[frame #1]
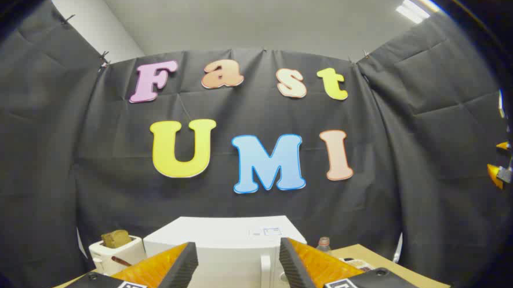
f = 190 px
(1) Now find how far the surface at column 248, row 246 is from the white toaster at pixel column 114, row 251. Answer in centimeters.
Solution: 48.9
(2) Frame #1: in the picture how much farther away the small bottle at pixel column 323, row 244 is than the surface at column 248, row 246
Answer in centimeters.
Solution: 6.1
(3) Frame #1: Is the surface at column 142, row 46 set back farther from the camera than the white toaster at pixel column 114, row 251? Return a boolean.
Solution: True
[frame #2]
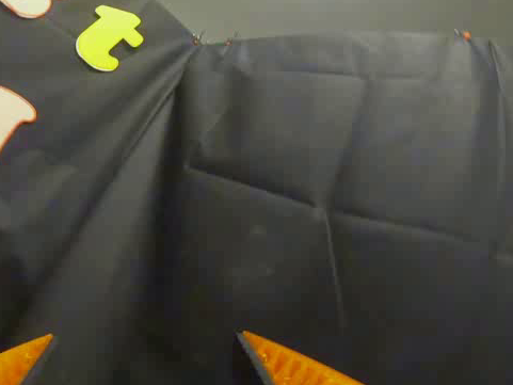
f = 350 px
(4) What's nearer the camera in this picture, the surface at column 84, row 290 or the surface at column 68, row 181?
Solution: surface at column 84, row 290
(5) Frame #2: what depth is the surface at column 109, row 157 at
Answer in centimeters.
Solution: 90.6
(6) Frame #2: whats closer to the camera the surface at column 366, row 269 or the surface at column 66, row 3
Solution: surface at column 366, row 269
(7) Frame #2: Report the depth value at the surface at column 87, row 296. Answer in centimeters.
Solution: 67.3
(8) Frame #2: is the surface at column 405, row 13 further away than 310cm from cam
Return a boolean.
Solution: False
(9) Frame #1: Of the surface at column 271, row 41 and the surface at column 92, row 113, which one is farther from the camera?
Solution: surface at column 271, row 41
